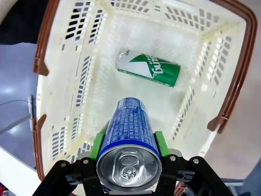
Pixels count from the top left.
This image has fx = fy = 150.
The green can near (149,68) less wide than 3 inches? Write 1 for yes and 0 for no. 1
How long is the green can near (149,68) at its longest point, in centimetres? 13.3
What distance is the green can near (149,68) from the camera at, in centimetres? 29.2
